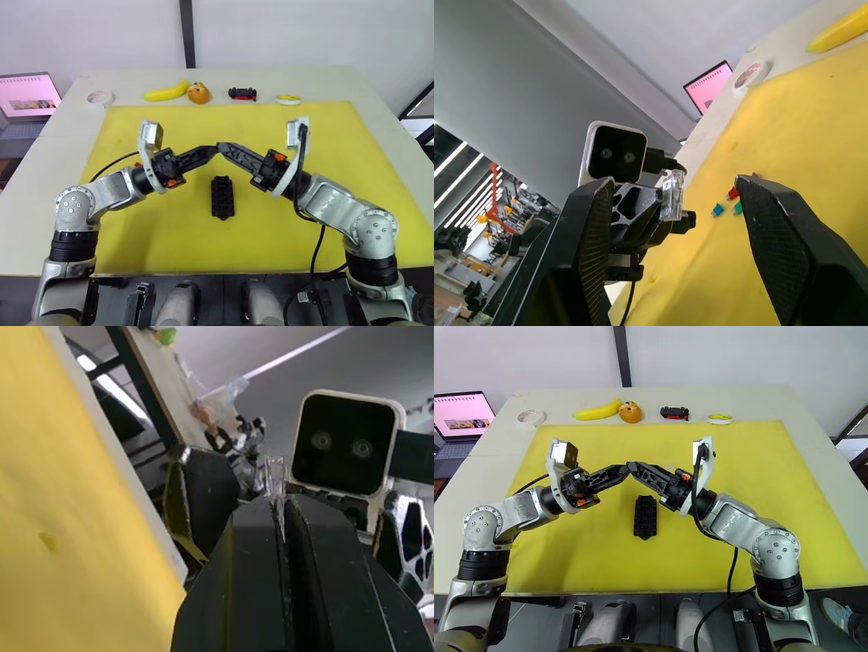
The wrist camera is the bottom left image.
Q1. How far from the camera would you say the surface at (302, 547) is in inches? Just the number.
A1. 3.0

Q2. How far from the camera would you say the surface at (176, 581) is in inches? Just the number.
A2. 24.5

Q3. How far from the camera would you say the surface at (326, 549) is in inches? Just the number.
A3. 2.8

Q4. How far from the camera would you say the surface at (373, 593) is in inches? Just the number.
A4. 2.6

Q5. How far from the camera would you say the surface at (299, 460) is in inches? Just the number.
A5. 8.4

